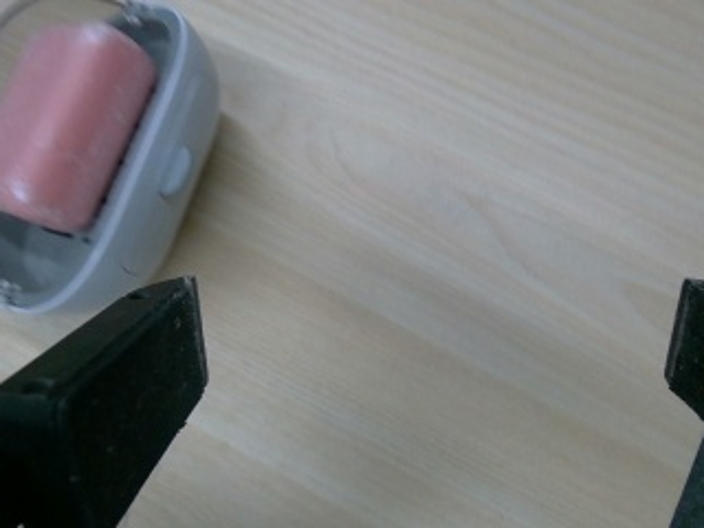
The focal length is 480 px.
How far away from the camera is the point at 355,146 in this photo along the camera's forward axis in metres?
0.234

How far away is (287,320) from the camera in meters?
0.223

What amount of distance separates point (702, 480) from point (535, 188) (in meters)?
0.824

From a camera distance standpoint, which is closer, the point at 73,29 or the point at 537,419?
the point at 73,29

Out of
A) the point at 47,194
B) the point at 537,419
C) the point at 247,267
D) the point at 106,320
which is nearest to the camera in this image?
the point at 106,320

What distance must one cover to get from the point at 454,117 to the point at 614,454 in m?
0.172

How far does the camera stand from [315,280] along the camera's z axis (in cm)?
22.5

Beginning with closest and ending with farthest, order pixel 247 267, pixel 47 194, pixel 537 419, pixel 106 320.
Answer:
pixel 106 320, pixel 47 194, pixel 537 419, pixel 247 267

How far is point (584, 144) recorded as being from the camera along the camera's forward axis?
224 mm

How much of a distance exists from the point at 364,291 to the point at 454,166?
7.5cm

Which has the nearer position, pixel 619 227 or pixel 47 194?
pixel 47 194

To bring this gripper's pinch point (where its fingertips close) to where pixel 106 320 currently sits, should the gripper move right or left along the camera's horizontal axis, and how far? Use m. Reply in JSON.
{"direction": "left", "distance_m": 0.056}

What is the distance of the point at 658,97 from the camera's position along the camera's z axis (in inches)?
8.86

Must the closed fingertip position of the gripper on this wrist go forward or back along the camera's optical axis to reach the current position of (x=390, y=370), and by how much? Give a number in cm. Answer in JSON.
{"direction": "forward", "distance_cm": 10.3}

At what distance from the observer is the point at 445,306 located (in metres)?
0.217

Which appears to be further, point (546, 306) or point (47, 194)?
point (546, 306)

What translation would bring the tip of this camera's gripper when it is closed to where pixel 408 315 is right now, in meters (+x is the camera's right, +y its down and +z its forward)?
(0.007, 0.017, 0.107)

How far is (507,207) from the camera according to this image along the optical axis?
8.76 inches

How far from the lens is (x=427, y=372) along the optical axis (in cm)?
21.3

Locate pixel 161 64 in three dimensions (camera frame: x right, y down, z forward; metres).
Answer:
(-0.076, -0.080, 0.199)

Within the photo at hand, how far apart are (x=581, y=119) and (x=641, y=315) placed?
9.9 cm

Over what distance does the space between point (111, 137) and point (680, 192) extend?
25.0 centimetres

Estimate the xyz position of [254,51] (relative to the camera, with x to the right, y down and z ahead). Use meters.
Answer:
(-0.049, -0.108, 0.247)

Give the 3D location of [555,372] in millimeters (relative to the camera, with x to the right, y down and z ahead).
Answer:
(92, 49, 208)

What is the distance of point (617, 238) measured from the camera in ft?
0.707

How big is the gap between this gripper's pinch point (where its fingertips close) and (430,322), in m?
0.109

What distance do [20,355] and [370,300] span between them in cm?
16.1
